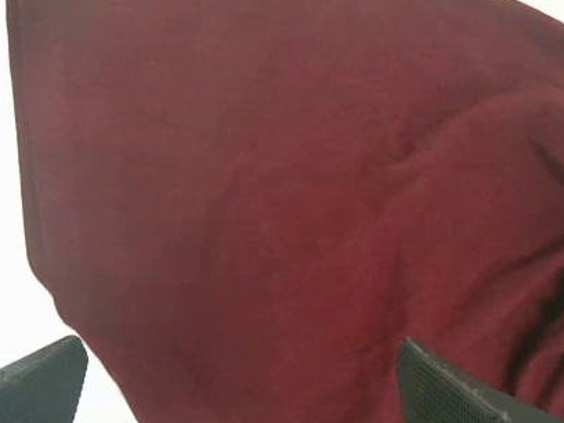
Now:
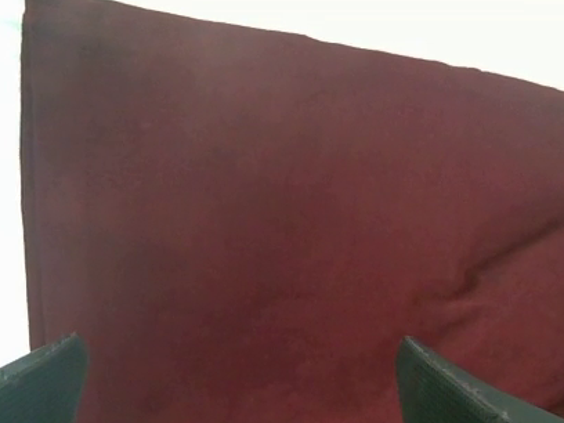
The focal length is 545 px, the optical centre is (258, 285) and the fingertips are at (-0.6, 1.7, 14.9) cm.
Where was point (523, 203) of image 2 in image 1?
[445, 83]
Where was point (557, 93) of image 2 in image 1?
out of view
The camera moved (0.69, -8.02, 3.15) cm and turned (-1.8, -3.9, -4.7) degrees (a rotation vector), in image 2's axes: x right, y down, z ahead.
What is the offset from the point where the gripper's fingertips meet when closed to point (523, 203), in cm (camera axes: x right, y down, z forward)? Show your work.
Same point in image 1: (445, 83)
Lens distortion: small
Corrected for the turn = (445, 83) rotated by (1.8, 3.9, 4.7) degrees = (508, 76)
Parallax in y = 76 - 203 = -127 px
Pixels from centre = 76 - 285 = -209 px
Depth = (focal length * move down - pixels from centre * move ahead) / parallax = (545 * (-8.02) - (-209) * 3.15) / (-127) = (-4370.9 - (-658.35)) / (-127) = -3712.55 / (-127) = 29.2 cm
Right of the camera = (x - centre x) * depth / focal length = (523 - 258) * 29.2 / 545 = 14.2 cm
Down from the camera = (y - centre y) * depth / focal length = (203 - 285) * 29.2 / 545 = -4.4 cm
From the fingertips = (right, down, depth) - fingertips = (14.2, -4.4, 29.2) - (-0.6, 1.7, 14.9) = (14.8, -6.1, 14.3) cm
Between the fingers? no
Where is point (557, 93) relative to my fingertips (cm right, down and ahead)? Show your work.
Same point in image 1: out of view, so can't triangulate
Depth by eye ≈ 28.3 cm
Right of the camera ≈ 15.7 cm
Down from the camera ≈ -10.1 cm
From the fingertips = (right, down, depth) - fingertips = (15.7, -10.1, 28.3) - (-0.6, 1.7, 14.9) = (16.3, -11.8, 13.4) cm
Between the fingers? no
